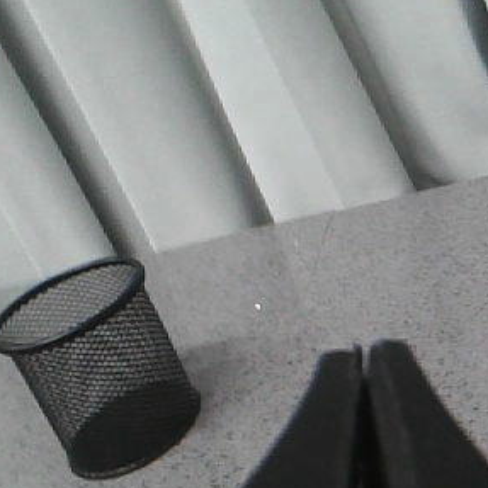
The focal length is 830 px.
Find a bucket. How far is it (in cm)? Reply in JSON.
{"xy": [94, 368], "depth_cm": 44.7}
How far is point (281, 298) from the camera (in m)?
0.599
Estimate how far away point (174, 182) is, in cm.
72.0
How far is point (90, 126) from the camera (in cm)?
70.5
